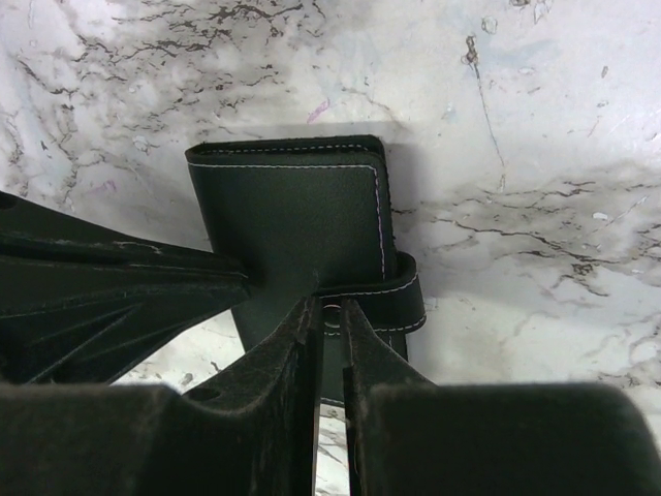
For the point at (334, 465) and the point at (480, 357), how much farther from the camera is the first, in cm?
7.6 centimetres
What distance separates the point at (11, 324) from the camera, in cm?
13.7 centimetres
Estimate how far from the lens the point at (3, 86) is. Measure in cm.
20.2 centimetres
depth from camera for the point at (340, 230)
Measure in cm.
14.6 centimetres
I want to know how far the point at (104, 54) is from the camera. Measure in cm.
16.9 centimetres
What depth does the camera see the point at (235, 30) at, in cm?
14.3 centimetres
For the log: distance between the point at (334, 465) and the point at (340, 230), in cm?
15.6 centimetres
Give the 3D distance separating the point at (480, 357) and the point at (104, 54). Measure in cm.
18.0 centimetres
